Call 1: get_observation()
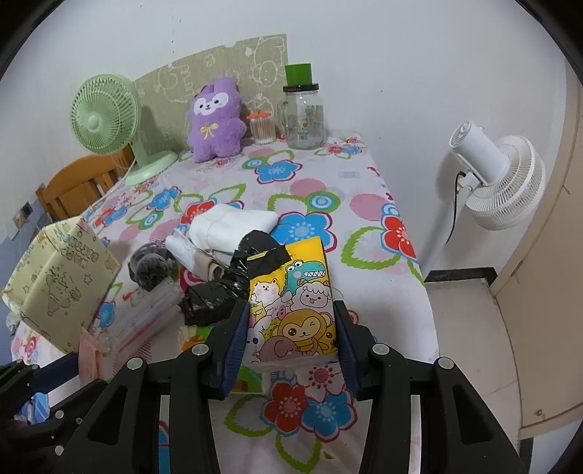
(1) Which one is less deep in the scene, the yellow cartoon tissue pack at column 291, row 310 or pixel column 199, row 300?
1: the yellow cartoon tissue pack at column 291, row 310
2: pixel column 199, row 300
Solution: 1
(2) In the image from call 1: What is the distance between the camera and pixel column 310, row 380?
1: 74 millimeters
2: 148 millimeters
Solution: 2
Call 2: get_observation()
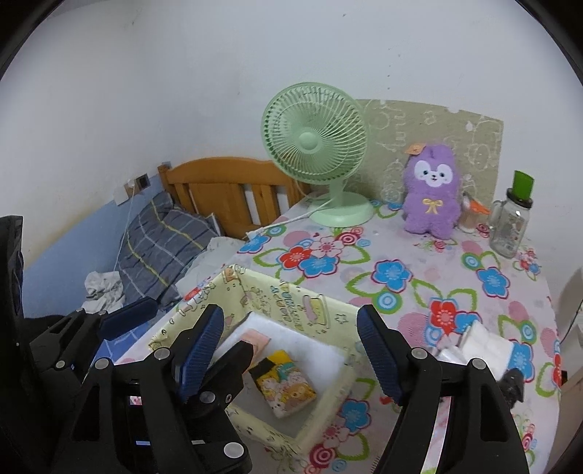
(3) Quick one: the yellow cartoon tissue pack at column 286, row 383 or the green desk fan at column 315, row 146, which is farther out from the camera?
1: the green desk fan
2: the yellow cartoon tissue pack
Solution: 1
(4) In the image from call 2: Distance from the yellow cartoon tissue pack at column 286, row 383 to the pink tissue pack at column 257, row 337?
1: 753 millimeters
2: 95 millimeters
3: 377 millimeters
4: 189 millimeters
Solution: 2
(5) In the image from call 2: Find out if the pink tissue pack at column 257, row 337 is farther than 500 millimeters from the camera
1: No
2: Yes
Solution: 1
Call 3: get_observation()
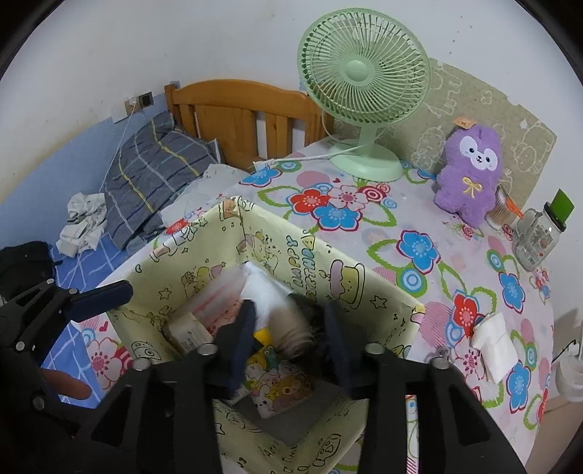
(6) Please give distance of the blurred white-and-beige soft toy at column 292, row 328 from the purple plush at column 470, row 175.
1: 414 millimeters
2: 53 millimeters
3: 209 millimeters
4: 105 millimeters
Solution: 1
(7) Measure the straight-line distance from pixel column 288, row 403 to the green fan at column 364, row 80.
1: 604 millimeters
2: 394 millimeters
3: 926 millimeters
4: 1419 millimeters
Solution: 2
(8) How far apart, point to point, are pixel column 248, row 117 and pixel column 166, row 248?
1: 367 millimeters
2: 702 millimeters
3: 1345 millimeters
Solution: 2
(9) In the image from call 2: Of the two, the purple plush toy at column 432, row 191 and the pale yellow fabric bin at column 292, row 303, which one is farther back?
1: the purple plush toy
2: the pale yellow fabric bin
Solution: 1
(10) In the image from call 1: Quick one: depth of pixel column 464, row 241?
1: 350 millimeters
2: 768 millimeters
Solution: 2
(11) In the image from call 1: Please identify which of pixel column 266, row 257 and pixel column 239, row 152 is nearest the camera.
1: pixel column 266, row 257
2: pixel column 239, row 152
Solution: 1
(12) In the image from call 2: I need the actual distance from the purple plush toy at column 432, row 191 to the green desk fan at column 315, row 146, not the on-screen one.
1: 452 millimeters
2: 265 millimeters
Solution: 2
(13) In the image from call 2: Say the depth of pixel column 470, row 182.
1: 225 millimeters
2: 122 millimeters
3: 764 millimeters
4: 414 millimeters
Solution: 4
